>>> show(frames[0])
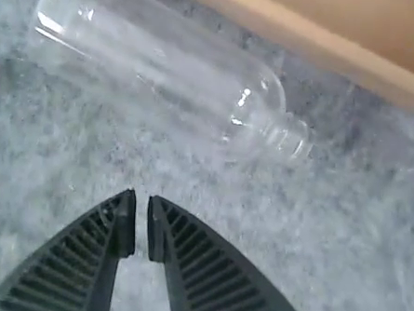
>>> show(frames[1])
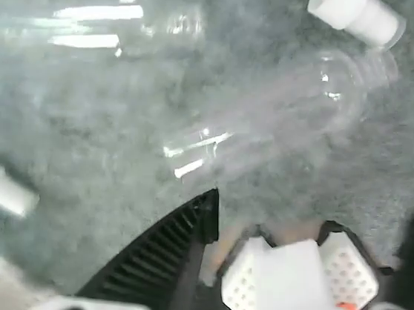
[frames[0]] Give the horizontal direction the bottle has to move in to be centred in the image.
right
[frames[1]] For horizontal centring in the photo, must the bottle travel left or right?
left
